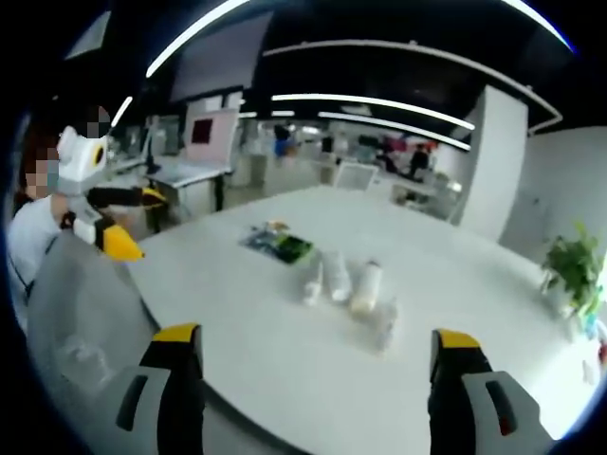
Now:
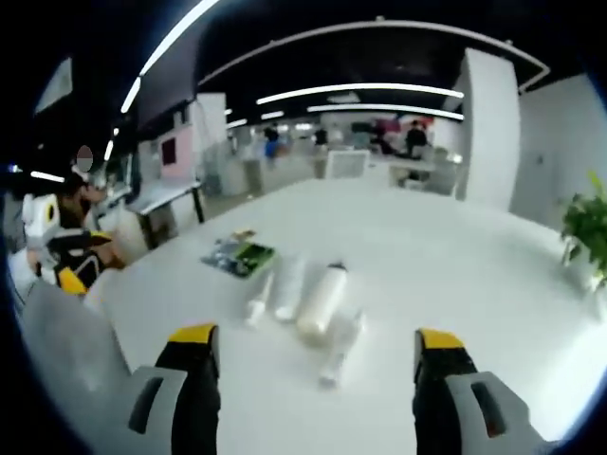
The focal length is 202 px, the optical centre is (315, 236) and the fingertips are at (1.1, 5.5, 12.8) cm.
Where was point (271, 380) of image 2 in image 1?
[335, 348]
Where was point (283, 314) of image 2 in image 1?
[339, 296]
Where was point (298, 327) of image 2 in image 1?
[351, 307]
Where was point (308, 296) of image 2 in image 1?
[358, 284]
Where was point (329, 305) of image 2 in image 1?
[374, 293]
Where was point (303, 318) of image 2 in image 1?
[358, 299]
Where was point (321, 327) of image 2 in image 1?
[373, 307]
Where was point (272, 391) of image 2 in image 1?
[337, 357]
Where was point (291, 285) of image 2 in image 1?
[341, 274]
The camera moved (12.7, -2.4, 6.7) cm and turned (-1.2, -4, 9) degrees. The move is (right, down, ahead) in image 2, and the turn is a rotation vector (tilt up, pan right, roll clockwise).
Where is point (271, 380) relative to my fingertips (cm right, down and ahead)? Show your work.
Match in image 1: (335, 348)
Lens distortion: too large to triangulate
Estimated depth ≈ 19.5 cm
Right of the camera ≈ -5.3 cm
Down from the camera ≈ 17.5 cm
From the fingertips = (right, down, depth) - fingertips = (-5.3, 17.5, 19.5) - (1.1, 5.5, 12.8) = (-6.4, 12.0, 6.7) cm
Would closing now pinch that exact spot? no
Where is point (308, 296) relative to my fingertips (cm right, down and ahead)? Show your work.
Match in image 1: (358, 284)
Lens distortion: small
With the camera's turn undone = (358, 284) rotated by (1.2, 4, -9) degrees = (380, 272)
Disparity in x = 380 - 308 = 72 px
Pixels from centre = 380 - 315 = 65 px
Depth = (focal length * move right - pixels from centre * move ahead) / disparity = (202 * 12.7 - 65 * 6.7) / 72 = (2565.4 - 435.5) / 72 = 2129.9 / 72 = 29.6 cm
Right of the camera ≈ -1.0 cm
Down from the camera ≈ 9.0 cm
From the fingertips = (right, down, depth) - fingertips = (-1.0, 9.0, 29.6) - (1.1, 5.5, 12.8) = (-2.1, 3.5, 16.8) cm
Would closing now pinch that exact spot? no
